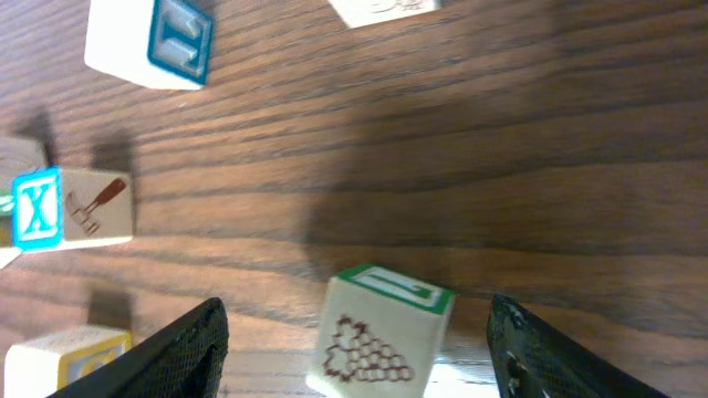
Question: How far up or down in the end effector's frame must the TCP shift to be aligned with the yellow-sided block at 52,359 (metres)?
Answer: 0.039 metres down

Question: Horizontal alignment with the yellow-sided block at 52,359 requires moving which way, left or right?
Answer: Left

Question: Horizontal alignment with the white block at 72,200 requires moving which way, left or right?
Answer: Left

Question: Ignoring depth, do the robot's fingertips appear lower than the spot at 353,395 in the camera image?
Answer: No

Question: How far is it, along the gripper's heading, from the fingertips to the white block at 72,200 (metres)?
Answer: 0.052 metres

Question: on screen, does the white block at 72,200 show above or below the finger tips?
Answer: Above

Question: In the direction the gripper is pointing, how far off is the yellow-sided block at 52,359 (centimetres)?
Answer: 2.3 centimetres

